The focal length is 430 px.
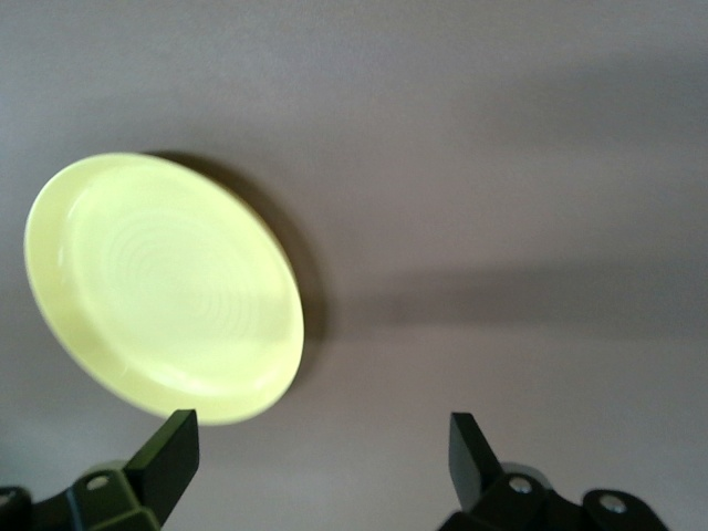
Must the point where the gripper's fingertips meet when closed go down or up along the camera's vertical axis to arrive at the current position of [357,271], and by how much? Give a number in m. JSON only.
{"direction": "up", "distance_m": 0.057}

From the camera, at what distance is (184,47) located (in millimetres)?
209

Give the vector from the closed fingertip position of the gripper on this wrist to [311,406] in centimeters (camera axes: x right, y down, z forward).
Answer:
(-2.1, 3.7, 13.3)

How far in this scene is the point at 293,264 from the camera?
0.820 feet

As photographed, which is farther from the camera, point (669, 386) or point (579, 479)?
point (579, 479)

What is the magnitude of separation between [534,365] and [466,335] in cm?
4.3

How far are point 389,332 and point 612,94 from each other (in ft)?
0.534

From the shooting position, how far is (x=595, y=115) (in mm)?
186

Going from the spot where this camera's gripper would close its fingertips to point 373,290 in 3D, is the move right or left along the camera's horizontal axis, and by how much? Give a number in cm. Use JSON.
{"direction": "right", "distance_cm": 2.0}

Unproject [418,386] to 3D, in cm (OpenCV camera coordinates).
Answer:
(3.9, 7.5, 27.0)

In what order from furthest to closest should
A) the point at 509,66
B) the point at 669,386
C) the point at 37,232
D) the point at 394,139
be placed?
the point at 37,232, the point at 669,386, the point at 394,139, the point at 509,66

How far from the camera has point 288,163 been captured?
224mm

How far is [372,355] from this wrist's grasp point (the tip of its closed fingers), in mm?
105

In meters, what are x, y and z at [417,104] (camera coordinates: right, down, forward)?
(0.028, -0.076, 0.199)

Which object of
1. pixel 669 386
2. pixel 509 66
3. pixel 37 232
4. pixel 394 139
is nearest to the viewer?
pixel 509 66

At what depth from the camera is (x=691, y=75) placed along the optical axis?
0.173 metres

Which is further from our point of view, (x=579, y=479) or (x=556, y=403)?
(x=579, y=479)

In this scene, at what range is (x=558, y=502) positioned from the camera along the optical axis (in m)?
0.104

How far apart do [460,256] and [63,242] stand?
0.799 ft

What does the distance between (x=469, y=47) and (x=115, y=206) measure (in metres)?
0.212

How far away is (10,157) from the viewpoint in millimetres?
258

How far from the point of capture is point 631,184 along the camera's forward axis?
0.195 m

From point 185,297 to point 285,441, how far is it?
5.23 inches

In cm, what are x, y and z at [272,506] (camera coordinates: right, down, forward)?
(-7.0, 20.0, 35.6)

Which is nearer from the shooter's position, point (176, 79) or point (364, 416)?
point (176, 79)

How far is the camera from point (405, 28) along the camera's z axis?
18.6cm

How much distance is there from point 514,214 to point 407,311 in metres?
0.080
